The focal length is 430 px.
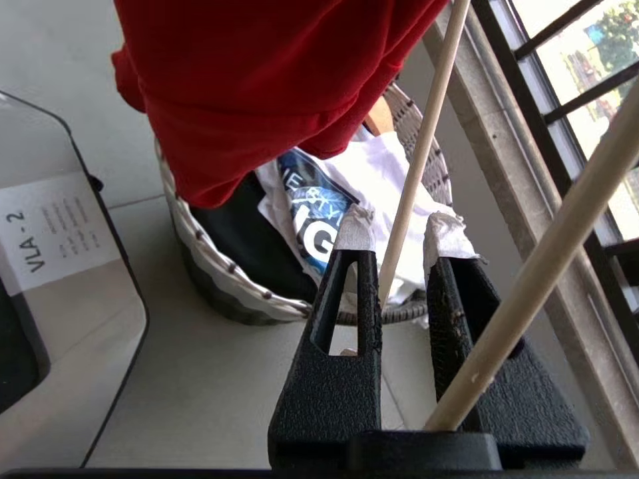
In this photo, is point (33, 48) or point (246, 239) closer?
point (246, 239)

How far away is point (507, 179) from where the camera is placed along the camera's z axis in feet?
2.407

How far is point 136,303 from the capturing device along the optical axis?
1.526ft

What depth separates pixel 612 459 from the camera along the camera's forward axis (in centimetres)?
72.0

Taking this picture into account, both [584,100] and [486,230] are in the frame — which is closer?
[584,100]

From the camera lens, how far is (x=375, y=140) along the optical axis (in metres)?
0.542

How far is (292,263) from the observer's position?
1.526 ft

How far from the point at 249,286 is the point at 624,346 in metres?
0.710

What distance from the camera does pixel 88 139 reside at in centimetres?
72.7

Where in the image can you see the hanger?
(419, 159)

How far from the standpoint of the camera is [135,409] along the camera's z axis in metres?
0.651

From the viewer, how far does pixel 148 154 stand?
2.505 ft

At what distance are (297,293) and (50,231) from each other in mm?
251

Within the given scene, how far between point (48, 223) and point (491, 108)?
701mm

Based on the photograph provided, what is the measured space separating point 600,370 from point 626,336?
0.080 meters

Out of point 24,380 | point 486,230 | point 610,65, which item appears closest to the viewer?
point 24,380

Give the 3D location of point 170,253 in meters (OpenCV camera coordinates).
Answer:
(-0.241, 0.024, 0.730)

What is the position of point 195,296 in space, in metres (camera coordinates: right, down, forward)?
(-0.200, 0.094, 0.728)
